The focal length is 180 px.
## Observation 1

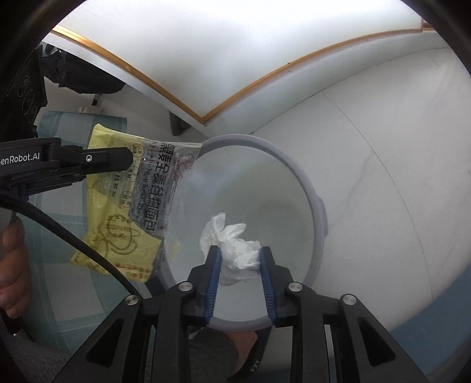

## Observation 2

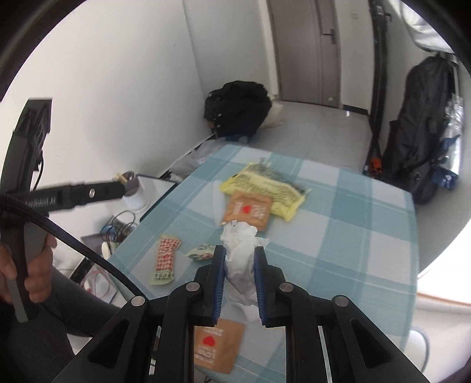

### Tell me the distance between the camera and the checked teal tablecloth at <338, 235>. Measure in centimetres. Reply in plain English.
About 22.3 centimetres.

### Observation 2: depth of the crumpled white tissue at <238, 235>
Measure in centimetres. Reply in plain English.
It's about 12.5 centimetres away.

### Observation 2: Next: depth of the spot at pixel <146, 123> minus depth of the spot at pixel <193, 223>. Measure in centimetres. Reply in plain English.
The gap is 57.3 centimetres.

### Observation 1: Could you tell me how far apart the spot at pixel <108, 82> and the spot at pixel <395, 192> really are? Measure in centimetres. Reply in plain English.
Close to 63.2 centimetres.

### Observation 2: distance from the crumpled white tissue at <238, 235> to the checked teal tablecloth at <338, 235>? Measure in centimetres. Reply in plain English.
The distance is about 17.0 centimetres.

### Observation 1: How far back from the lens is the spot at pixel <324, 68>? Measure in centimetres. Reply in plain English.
It's 23.0 centimetres away.

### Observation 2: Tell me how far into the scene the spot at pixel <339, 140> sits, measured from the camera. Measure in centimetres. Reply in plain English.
The camera is 124.1 centimetres from the spot at pixel <339, 140>.

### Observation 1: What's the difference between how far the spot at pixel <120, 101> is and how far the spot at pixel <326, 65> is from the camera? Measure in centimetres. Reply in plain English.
Close to 63.3 centimetres.

